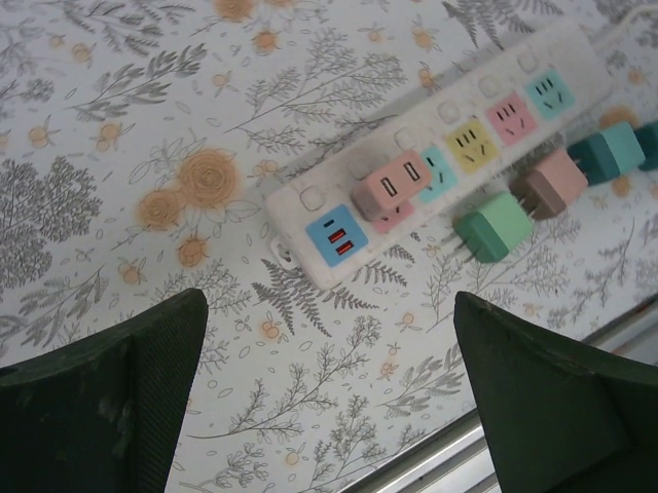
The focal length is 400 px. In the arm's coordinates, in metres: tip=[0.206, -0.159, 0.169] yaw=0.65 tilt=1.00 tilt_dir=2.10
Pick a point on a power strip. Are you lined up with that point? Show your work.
Power strip: at (453, 134)
Going straight down, the gripper lands at: (294, 298)
Offset right in the image ≈ 0.117 m
Offset up in the image ≈ 0.122 m
Image right, in the arm's axes = (cos(yaw), sin(yaw)) = (cos(0.65), sin(0.65)) = (0.796, 0.605)
Image up, in the arm's axes = (-sin(yaw), cos(yaw)) = (-0.605, 0.796)
Move = offset right × image right + offset up × image up = 0.117 × (0.796, 0.605) + 0.122 × (-0.605, 0.796) = (0.019, 0.168) m
Target = tip + move = (0.206, -0.159) + (0.019, 0.168) = (0.225, 0.009) m
Distance to move = √(0.019² + 0.168²) = 0.169 m
Lined up (within 0.02 m)? 0.169 ≥ 0.02, so no
